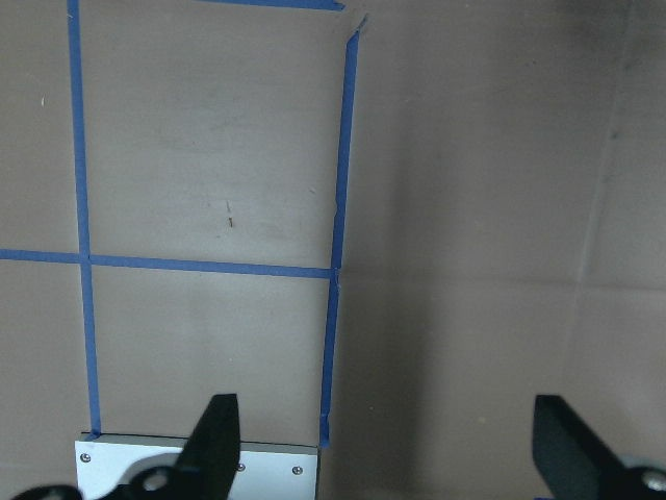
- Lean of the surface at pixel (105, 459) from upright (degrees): 89°
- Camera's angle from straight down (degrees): 14°
